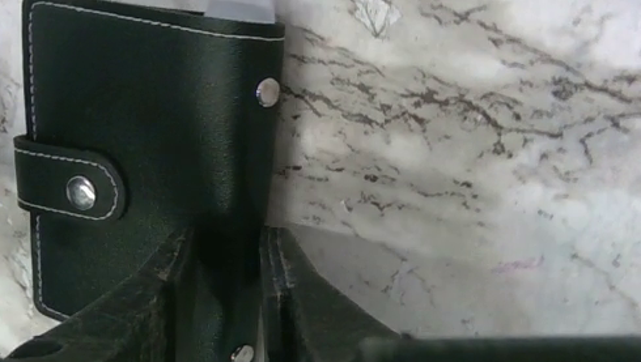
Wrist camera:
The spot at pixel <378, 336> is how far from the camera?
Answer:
77mm
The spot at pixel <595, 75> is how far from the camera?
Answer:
117mm
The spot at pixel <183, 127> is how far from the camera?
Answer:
135mm
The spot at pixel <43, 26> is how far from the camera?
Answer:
141mm
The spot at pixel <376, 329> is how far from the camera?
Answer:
78mm
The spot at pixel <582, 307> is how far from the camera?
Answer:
130mm
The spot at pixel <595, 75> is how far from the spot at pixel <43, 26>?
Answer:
131mm
